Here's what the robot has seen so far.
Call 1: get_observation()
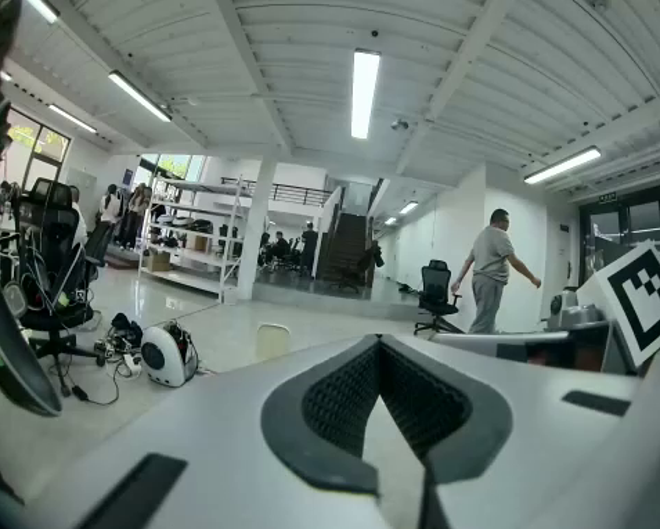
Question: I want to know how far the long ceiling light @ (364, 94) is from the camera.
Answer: 1.45m

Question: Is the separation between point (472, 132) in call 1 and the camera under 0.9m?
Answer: nope

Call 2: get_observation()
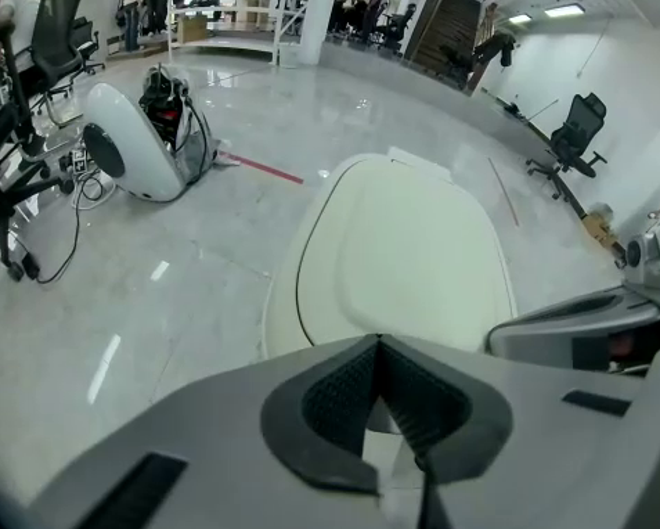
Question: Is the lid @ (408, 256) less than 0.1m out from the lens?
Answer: nope

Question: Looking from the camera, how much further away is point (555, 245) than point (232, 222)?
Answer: 0.24m

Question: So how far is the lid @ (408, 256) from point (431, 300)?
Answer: 0.04m

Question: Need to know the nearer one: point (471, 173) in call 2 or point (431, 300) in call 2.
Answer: point (431, 300) in call 2

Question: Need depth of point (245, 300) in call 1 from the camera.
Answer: 3.60m

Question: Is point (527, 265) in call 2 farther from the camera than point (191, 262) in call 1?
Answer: nope

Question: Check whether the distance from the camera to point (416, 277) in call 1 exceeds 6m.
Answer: nope

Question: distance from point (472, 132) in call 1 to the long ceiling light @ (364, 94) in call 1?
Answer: 1.58m

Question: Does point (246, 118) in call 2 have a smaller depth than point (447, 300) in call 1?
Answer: yep

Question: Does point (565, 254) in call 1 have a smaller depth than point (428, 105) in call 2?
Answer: nope

